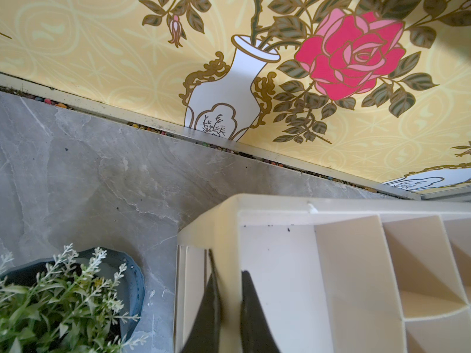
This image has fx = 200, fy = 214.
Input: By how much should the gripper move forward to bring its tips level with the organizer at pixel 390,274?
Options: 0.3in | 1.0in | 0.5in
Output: 1.0in
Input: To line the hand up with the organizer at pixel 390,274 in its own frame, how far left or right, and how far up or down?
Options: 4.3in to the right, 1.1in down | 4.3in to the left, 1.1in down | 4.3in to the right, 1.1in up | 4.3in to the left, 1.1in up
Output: 4.3in to the right, 1.1in down
